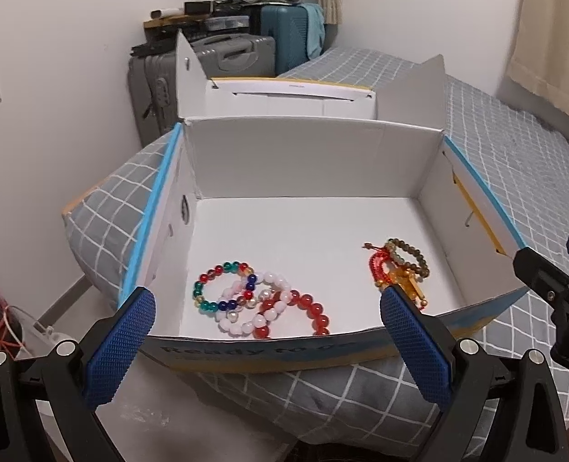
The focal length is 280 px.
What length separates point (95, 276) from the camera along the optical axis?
1.042 ft

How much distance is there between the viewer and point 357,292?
0.950 feet

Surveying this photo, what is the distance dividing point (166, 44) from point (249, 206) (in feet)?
1.871

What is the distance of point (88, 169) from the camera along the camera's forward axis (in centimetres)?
67.1

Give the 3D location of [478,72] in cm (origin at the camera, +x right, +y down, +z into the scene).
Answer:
(90.4, -69.4, 89.6)

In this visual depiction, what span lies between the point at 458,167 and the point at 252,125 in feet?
0.831

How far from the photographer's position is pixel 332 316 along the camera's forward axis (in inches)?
10.61

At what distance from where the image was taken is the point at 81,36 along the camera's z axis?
0.446m

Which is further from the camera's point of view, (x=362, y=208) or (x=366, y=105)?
(x=366, y=105)

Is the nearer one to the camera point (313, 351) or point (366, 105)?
point (313, 351)

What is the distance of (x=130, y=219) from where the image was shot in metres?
0.327

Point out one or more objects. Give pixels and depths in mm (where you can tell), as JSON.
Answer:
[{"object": "multicoloured bead bracelet", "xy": [222, 286]}, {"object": "bed", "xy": [510, 152]}, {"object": "white pearl-like bracelet", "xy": [263, 306]}, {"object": "red bead bracelet", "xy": [312, 311]}, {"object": "open white cardboard box", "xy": [309, 152], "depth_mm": 324}]

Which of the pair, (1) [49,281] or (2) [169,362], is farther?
(1) [49,281]

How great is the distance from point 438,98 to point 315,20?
907 mm

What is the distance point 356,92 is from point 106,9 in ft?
2.294

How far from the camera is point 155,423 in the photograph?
607 millimetres

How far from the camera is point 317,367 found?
9.02 inches

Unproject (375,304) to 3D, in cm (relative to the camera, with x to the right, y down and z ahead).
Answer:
(9.7, 7.9, 28.1)
